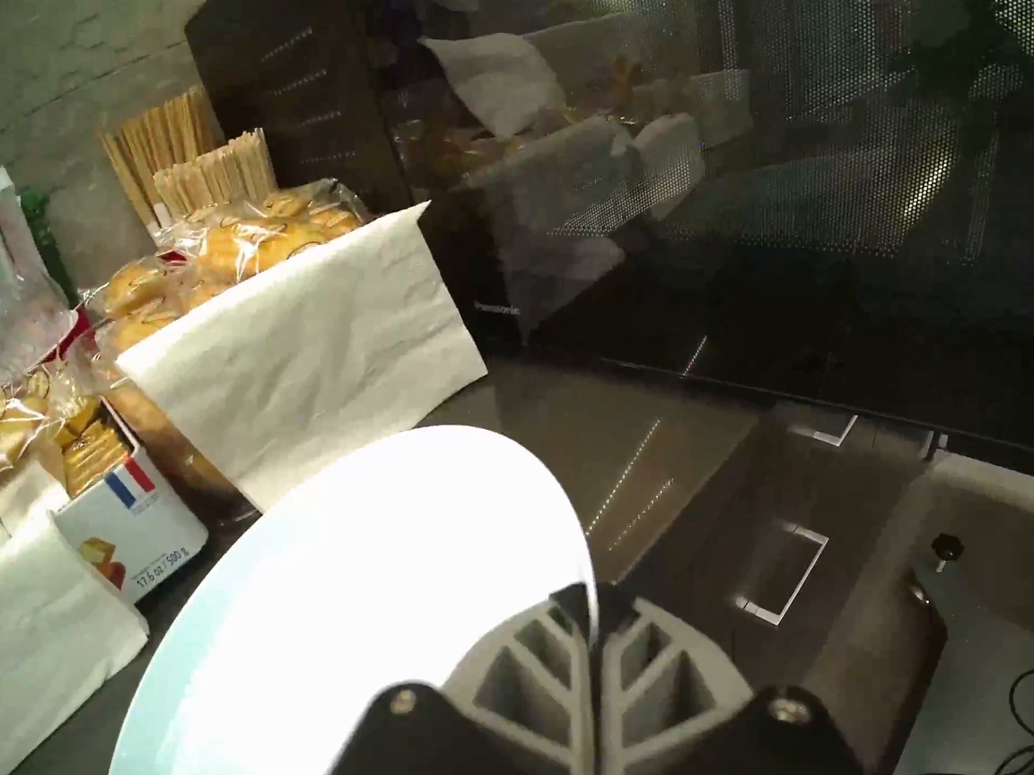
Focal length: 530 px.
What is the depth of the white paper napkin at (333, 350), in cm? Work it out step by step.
True span ≈ 16.2 cm
Endpoints: (185, 435), (444, 287)
Apparent span = √((444 - 185)² + (435 - 287)²) = 298 px
Distance = focal length × true span / apparent span = 530 × 16.2 / 298 = 28.8 cm
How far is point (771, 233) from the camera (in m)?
0.226
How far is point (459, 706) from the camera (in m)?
0.079
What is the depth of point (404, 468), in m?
0.190
